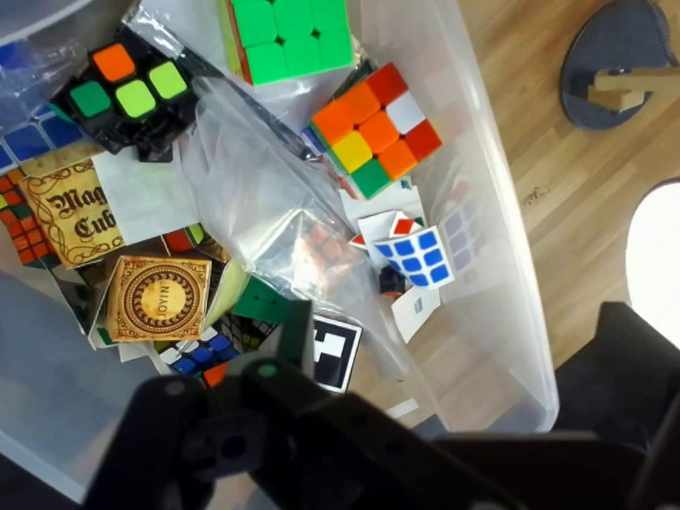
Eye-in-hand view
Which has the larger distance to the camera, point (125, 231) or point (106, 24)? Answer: point (125, 231)
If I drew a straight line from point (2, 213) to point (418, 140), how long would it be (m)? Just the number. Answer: 0.268
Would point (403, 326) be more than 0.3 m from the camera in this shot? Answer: Yes
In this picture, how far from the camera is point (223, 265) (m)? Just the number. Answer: 0.374
